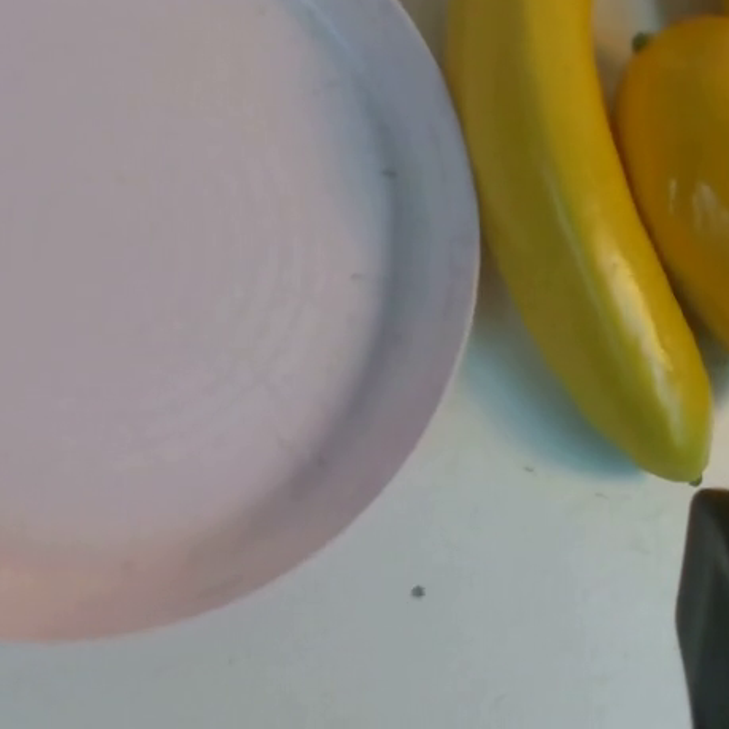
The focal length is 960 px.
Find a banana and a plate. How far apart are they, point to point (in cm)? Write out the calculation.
Banana: at (567, 237), depth ≈ 24.2 cm
Plate: at (189, 248), depth ≈ 24.6 cm
Gap across the image ≈ 9.6 cm
Depth gap = 24.6 − 24.2 = 0.4 cm
Straight-line distance = √(gap across the image² + depth gap²) = √(9.6² + 0.4²) = 9.6 cm
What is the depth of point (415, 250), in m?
0.260
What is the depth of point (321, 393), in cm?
25.2
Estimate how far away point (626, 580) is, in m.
0.282
